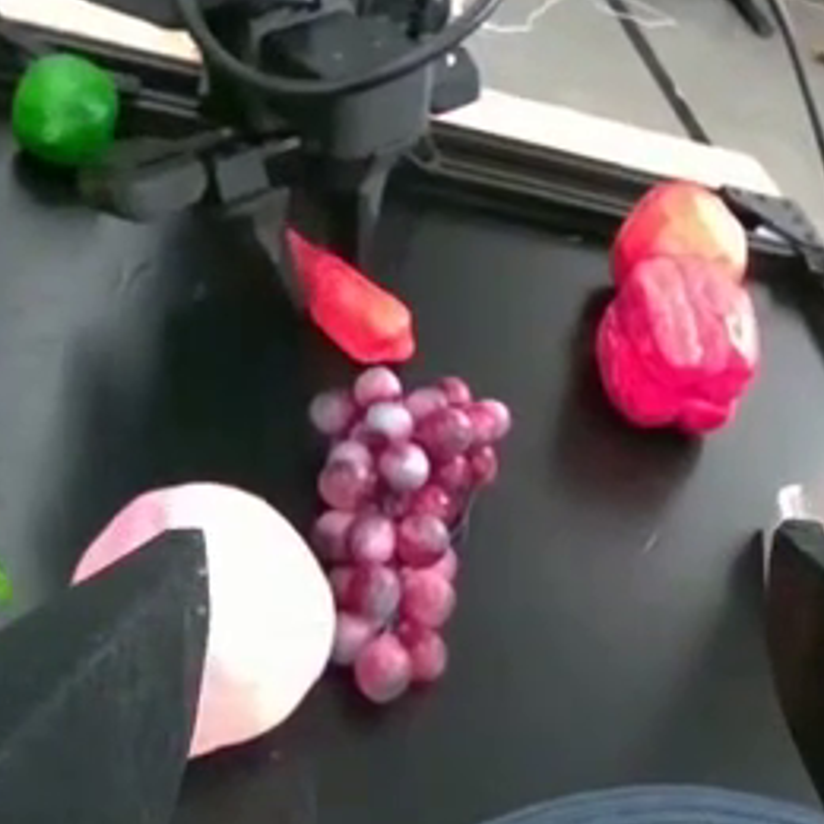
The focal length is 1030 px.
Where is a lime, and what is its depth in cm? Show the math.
Location: (61, 109)
Opposite edges: (66, 55), (66, 166)
Span in pixels = 166 - 55 = 111 px
Physical span ≈ 5.4 cm
Distance = focal length × physical span / span in pixels = 1030 × 5.4 / 111 = 50.1 cm
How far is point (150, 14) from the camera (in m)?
0.34
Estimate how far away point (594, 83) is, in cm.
305.5
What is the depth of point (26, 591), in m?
0.33
